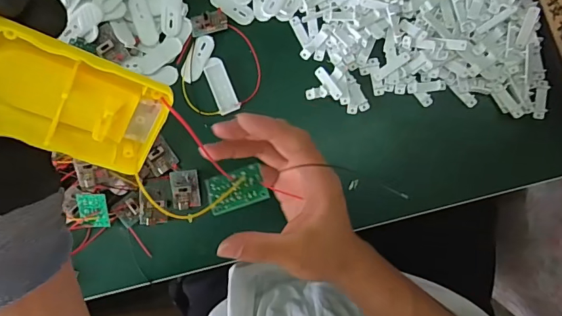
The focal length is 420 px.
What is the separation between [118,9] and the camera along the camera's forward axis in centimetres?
39.5

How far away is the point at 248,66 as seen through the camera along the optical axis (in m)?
0.414

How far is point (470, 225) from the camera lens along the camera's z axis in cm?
55.1

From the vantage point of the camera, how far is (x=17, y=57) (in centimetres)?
15.3

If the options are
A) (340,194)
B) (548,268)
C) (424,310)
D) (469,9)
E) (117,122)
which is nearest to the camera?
(117,122)

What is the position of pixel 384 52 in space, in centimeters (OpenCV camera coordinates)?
(9.9, -10.0, 40.1)

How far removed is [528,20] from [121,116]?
364mm

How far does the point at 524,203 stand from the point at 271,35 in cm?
44.3

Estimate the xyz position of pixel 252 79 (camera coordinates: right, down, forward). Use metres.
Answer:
(-0.028, -0.077, 0.414)

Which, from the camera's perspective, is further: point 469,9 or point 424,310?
point 469,9

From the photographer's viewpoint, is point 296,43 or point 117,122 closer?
point 117,122

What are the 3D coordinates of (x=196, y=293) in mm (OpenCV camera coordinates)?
(-114, 182, 568)

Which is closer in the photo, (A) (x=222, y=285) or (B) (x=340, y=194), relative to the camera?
(B) (x=340, y=194)

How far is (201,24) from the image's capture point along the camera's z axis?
413 millimetres

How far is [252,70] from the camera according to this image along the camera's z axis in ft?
1.358

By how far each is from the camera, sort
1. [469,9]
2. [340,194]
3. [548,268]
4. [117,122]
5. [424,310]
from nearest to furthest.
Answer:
[117,122], [340,194], [424,310], [469,9], [548,268]

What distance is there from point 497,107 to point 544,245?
24.1 cm

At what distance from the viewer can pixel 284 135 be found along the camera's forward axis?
0.269m

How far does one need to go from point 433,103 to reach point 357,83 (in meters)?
0.074

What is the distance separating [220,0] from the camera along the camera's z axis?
417mm

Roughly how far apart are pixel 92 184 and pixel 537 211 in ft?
1.795

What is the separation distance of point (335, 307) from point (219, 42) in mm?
319

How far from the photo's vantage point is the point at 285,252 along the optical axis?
0.938 ft
